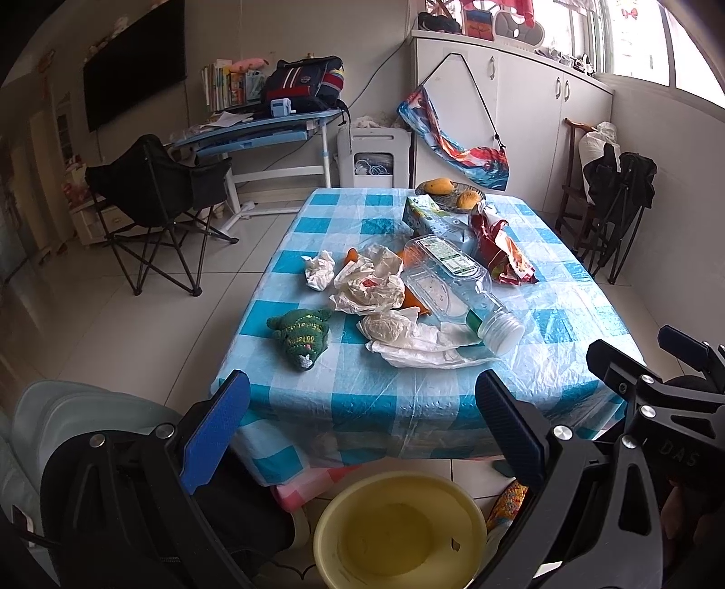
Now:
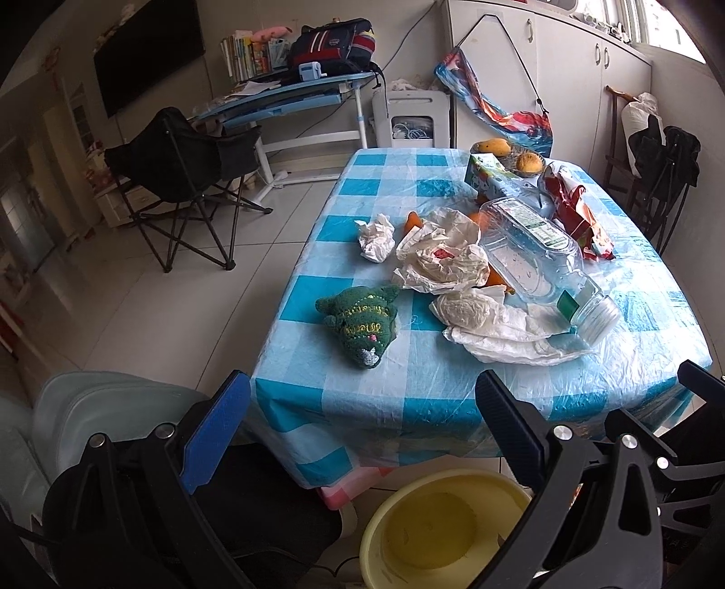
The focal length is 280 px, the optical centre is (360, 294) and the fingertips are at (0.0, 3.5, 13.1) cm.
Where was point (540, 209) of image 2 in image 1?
[462, 243]
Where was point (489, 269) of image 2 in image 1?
[405, 294]
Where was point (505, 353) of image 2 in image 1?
[415, 359]
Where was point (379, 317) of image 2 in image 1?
[314, 332]
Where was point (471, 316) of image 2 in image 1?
[387, 331]
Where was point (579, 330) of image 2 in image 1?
[484, 341]
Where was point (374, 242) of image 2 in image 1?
[317, 274]
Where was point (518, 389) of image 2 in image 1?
[427, 389]
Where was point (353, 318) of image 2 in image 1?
[293, 332]
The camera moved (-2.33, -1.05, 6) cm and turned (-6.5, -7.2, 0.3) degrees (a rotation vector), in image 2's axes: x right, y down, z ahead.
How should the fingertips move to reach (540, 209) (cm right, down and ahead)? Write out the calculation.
In image 1: (462, 243)
Lens distortion: too large to triangulate
Depth ~ 24.1 cm
Right of the camera ~ 18.9 cm
Down from the camera ~ -8.9 cm
From the fingertips = (right, down, depth) - fingertips = (18.9, -8.9, 24.1) - (0.0, 3.5, 13.1) = (18.9, -12.4, 11.0) cm
Is that point where the fingertips would close? no
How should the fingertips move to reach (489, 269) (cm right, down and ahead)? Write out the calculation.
In image 1: (405, 294)
Lens distortion: too large to triangulate
Depth ~ 22.2 cm
Right of the camera ~ 11.1 cm
Down from the camera ~ -2.1 cm
From the fingertips = (right, down, depth) - fingertips = (11.1, -2.1, 22.2) - (0.0, 3.5, 13.1) = (11.1, -5.6, 9.1) cm
Is that point where the fingertips would close? no
